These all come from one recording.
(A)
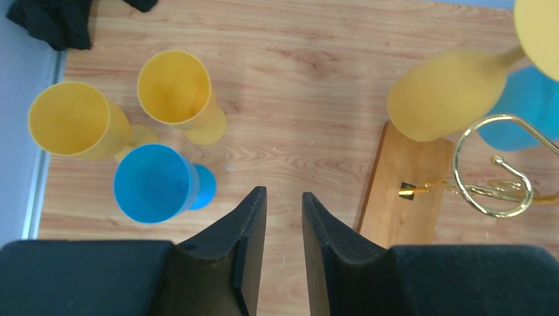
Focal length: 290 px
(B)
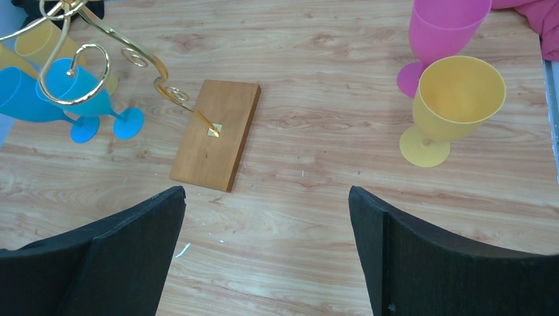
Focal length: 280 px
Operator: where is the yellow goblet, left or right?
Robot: right
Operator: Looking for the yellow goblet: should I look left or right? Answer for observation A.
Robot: left
